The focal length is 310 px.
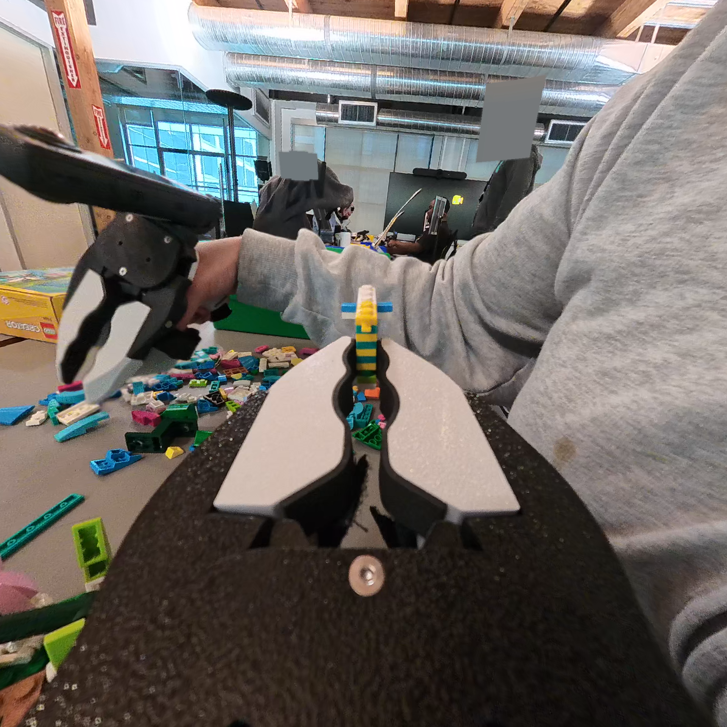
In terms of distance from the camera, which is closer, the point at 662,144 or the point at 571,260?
the point at 662,144

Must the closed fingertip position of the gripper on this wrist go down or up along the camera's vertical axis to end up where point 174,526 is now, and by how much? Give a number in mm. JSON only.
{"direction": "down", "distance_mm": 41}

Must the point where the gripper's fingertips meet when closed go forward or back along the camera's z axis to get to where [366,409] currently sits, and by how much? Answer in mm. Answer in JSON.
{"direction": "forward", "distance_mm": 155}

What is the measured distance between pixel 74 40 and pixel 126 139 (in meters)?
2.93

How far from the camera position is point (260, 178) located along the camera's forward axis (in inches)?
123.06

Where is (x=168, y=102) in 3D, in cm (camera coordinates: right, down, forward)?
(-284.1, -380.8, 444.9)

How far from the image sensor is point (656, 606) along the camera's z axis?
13.6cm

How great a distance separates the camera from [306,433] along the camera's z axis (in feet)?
0.26

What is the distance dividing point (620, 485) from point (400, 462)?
0.487ft

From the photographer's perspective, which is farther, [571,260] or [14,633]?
[571,260]

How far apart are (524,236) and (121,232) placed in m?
0.34

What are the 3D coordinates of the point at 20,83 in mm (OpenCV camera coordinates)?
(-3508, -2865, 3120)

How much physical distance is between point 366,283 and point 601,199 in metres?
0.19

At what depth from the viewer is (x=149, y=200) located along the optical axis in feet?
0.65

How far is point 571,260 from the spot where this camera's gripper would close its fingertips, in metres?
0.19

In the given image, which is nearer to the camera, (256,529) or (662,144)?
(256,529)

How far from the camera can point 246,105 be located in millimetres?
2914

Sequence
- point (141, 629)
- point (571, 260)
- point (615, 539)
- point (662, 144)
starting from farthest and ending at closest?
point (571, 260) > point (662, 144) > point (615, 539) > point (141, 629)

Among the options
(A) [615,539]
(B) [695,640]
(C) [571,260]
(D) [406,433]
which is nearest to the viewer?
(D) [406,433]

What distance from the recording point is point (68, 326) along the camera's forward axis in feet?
0.77

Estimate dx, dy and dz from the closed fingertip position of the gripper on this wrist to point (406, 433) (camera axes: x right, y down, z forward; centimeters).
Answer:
(1.1, 2.8, -6.3)

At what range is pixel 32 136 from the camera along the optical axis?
0.15 meters

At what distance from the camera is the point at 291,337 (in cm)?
48.1

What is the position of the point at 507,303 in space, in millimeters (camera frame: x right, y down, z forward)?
(146, -61, 310)

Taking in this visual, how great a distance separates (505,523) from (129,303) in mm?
274

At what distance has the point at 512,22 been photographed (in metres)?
3.35

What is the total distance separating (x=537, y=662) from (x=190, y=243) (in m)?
0.28
